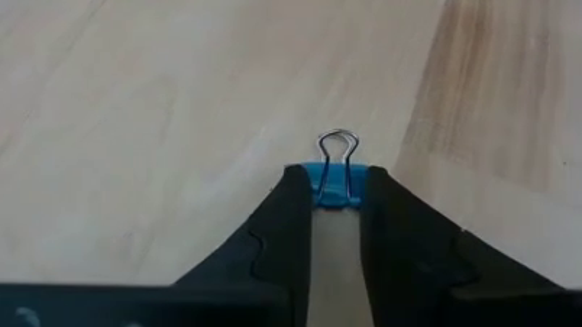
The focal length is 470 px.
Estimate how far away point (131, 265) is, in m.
0.10
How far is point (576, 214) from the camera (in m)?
0.11
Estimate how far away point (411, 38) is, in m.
0.13
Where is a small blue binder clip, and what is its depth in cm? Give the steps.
Position in the image: (338, 178)
Opposite edges: (325, 133), (347, 207)
Apparent size = sqrt((347 - 325)^2 + (207 - 133)^2) = 77 px
True size ≈ 1.9 cm
Depth = focal length * true size / apparent size = 470 * 1.9 / 77 = 11.6 cm
